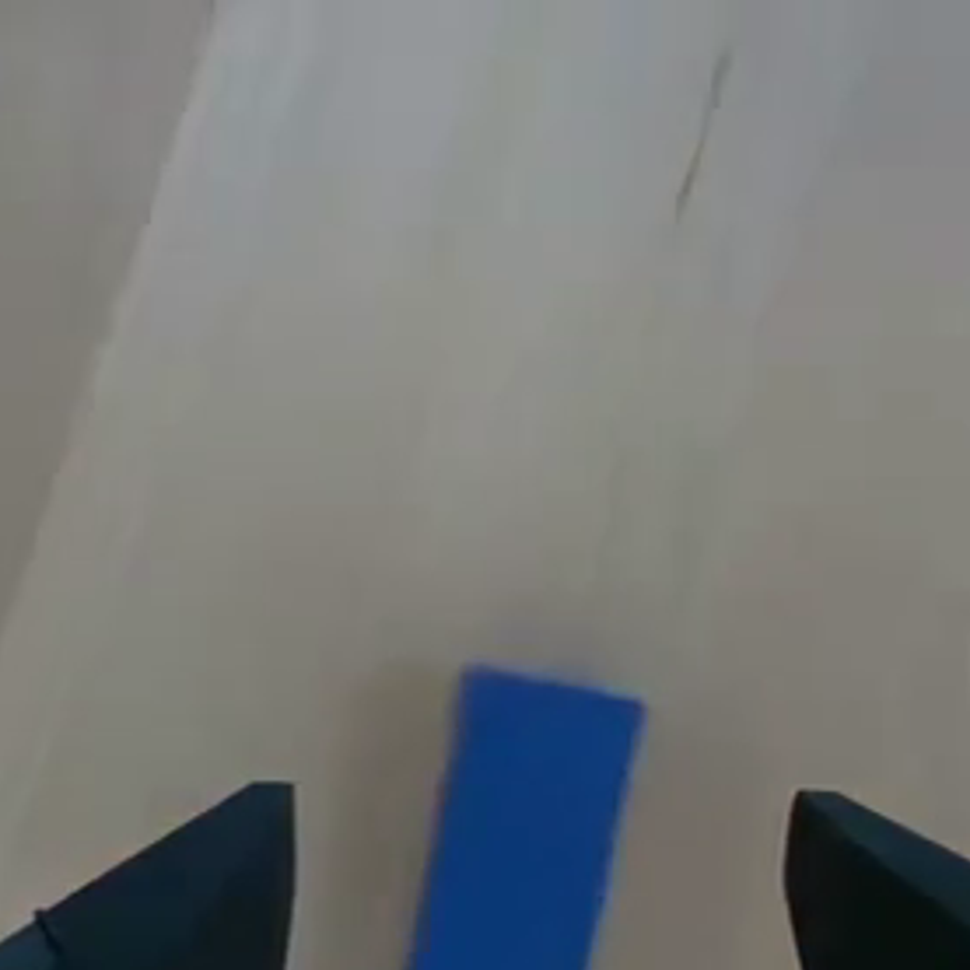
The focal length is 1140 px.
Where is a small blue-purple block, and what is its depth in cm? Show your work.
Pixel: (513, 940)
Endpoints: (414, 926), (590, 961)
Apparent span = sqrt((590 - 414)^2 + (961 - 926)^2) = 179 px
True span ≈ 2.6 cm
Depth = focal length * true span / apparent span = 1140 * 2.6 / 179 = 16.6 cm
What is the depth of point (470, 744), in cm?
17.0
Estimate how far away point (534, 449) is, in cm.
18.2
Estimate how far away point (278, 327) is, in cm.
17.8
